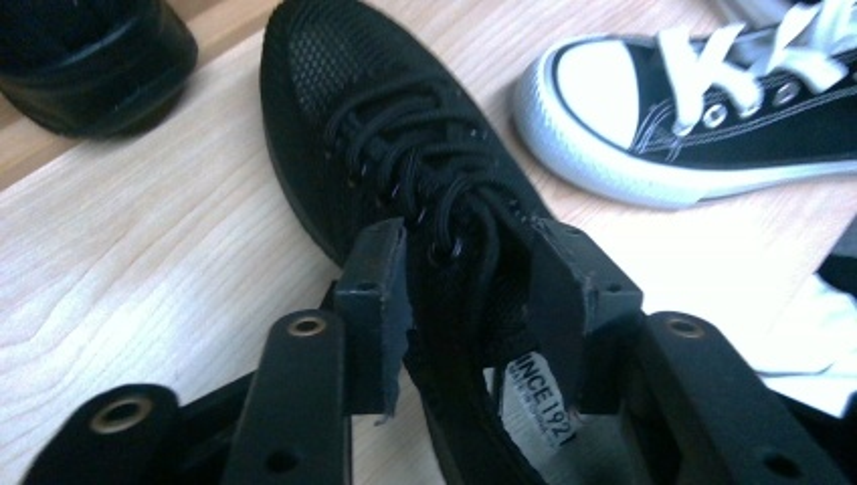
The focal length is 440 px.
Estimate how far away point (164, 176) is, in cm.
22.1
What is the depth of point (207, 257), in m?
0.210
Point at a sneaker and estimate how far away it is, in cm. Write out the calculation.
Position in the image: (670, 120)
Endpoints: (679, 30), (704, 198)
Size in the image = √((704 - 679)² + (198 - 30)²) = 170 px
Real size ≈ 8.3 cm
Distance = focal length × real size / size in the image = 440 × 8.3 / 170 = 21.5 cm
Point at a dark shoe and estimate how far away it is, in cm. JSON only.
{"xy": [96, 55], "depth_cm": 17.8}
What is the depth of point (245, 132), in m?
0.232
